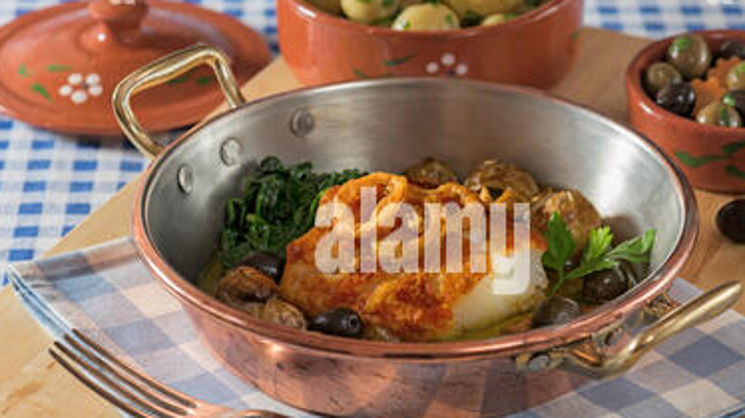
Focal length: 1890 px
Q1. Are the camera and the small terracotta bowl located at (740, 144) separated by more than 200 cm? Return JSON.
A1. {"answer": false}

Q2. Give me the depth of the parsley sprig. I need it in cm. A rough figure will do. Return JSON.
A2. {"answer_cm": 72}

Q3. If you measured from the camera, would pixel (44, 186) or pixel (666, 389) be closer? Return JSON.
A3. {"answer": "pixel (666, 389)"}

